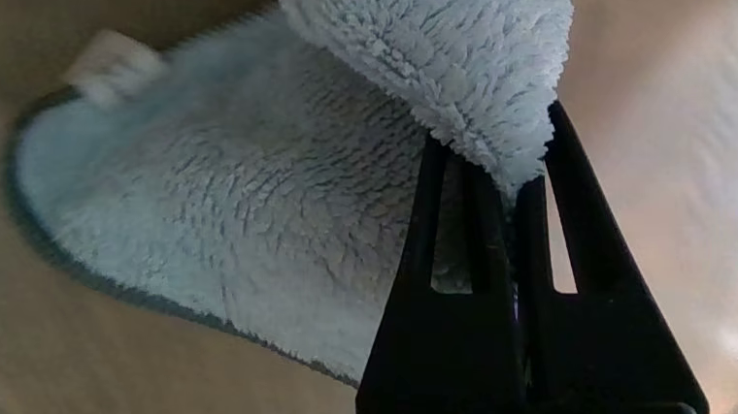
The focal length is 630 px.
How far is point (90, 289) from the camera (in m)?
0.213
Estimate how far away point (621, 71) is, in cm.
34.8
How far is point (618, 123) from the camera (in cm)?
36.3
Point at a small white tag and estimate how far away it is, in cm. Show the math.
Pixel: (116, 68)
Edges: (91, 100), (139, 43)
Span in the image = √((139 − 91)² + (100 − 43)²) = 75 px
Physical span ≈ 2.2 cm
Distance = focal length × physical span ÷ span in the image = 630 × 2.2 ÷ 75 = 18.5 cm
